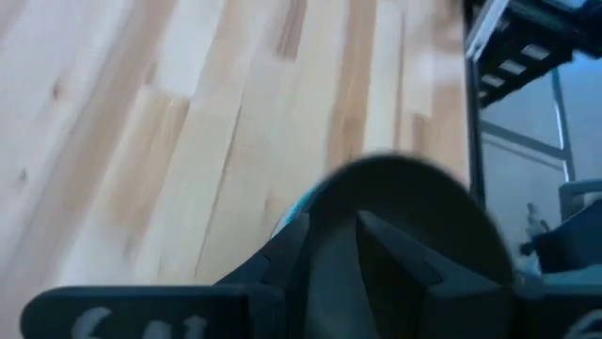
Input: What's the additional depth of the surface at [87, 245] compared with the surface at [438, 307], in cm? Round it. Don't use digits.
Output: seventeen centimetres
Input: Tell me the distance from the viewpoint to the surface at [371, 116]. Answer in cm. Round it. Don't use digits.
Output: thirty-four centimetres
Input: Tell me how far it is between the surface at [87, 66] and the surface at [74, 110]. Answer in cm. Round it. Don't use digits.
Output: four centimetres
Input: Which of these two is further from the camera: the surface at [356, 36], the surface at [74, 110]?
Output: the surface at [356, 36]
Input: Along the viewing direction, how far away is the surface at [216, 248], in cm? Round it. Don't use digits.
Output: twenty-five centimetres
Input: From the camera, how far is the surface at [87, 66], in cm? Round it. Don't use digits.
Output: twenty-seven centimetres
